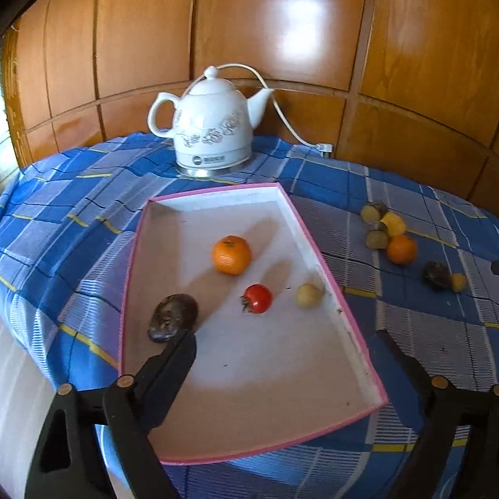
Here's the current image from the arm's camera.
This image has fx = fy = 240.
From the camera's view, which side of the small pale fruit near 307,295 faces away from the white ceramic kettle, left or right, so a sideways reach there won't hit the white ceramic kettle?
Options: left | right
right
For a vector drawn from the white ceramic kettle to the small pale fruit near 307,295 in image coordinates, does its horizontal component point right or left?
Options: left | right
right
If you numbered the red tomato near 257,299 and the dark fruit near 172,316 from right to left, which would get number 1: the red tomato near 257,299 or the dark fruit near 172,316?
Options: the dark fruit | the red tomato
the red tomato
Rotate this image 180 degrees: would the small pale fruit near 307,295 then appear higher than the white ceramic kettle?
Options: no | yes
yes
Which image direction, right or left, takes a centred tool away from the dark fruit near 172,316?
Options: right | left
right
